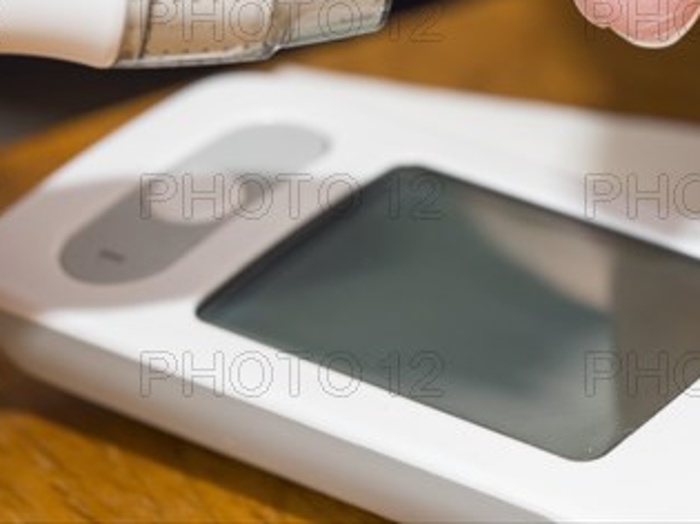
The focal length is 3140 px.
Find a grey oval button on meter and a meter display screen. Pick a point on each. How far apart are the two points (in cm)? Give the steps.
Grey oval button on meter: pixel (187, 203), depth ≈ 26.1 cm
Meter display screen: pixel (496, 309), depth ≈ 24.1 cm
Offset in the image plane ≈ 2.6 cm
Depth offset = 26.1 - 24.1 = 2.0 cm
Total distance = √(offset in the image plane² + depth offset²) = √(2.6² + 2.0²) = 3.3 cm
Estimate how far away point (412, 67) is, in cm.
30.1
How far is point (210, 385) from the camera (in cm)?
23.3
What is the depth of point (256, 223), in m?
0.256
